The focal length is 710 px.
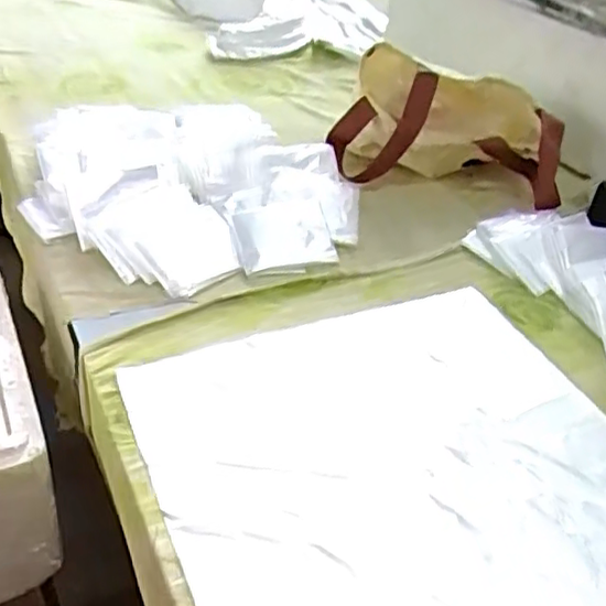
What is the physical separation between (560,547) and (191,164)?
461 mm

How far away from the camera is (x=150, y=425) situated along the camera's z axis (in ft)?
1.527

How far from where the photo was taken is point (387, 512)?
41.8cm

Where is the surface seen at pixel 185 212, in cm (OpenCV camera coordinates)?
(-10.4, -8.1, 62.8)

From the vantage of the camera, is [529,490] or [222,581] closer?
[222,581]

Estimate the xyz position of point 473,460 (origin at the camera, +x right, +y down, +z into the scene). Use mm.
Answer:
(108, 100, 455)

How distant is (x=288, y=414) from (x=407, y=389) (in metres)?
0.089

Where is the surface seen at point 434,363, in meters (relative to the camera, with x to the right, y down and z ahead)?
(0.097, 0.044, 0.526)

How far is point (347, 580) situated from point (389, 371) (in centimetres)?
16.7

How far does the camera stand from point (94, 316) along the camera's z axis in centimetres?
55.2

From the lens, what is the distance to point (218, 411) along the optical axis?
47.5cm

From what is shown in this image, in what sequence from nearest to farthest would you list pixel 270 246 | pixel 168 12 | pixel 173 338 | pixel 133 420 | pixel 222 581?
1. pixel 222 581
2. pixel 133 420
3. pixel 173 338
4. pixel 270 246
5. pixel 168 12

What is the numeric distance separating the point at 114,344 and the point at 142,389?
52mm

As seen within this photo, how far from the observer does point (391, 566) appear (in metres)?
0.391

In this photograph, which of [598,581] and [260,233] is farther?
[260,233]

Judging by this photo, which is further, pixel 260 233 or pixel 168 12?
pixel 168 12

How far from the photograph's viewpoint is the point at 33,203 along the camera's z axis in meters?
0.663

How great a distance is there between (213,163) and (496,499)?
410 mm

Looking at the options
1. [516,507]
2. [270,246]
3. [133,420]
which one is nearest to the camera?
[516,507]

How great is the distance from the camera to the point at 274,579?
1.267ft

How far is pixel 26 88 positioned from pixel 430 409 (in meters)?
0.761

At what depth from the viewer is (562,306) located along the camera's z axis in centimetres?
60.1

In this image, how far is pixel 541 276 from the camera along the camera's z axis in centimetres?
61.7
